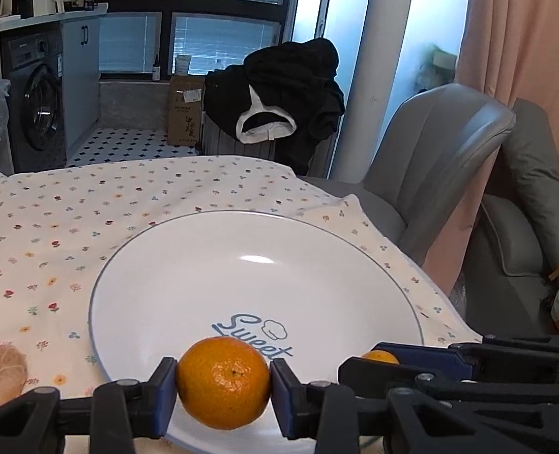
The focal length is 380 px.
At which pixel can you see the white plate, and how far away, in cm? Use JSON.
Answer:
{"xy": [178, 263], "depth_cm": 26.7}

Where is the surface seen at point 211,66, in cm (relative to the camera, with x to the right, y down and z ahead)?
(-45.6, -119.1, 257.8)

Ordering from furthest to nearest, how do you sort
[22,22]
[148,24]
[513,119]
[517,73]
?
[148,24] → [22,22] → [517,73] → [513,119]

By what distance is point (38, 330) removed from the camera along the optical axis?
0.205 meters

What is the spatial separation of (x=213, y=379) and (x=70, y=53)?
226.1cm

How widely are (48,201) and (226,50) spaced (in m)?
2.545

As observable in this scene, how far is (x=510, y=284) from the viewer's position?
3.434 feet

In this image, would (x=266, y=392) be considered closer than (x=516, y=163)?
Yes

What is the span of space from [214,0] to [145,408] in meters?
2.768

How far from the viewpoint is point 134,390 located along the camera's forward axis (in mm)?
101

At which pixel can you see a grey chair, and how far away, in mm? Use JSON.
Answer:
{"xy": [433, 161], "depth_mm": 1022}

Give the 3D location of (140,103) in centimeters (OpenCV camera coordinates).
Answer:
(-96.6, -92.0, 251.2)

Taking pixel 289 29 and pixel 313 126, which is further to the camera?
pixel 289 29

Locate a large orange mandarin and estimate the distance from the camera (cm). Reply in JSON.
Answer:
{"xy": [224, 383], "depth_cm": 12.4}

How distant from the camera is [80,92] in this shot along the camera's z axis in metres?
2.051

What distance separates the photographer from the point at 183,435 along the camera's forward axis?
0.146 m

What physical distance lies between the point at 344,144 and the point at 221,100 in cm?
45.4

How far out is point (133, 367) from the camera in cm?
18.3

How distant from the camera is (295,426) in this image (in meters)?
0.099

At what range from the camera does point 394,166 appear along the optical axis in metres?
1.185
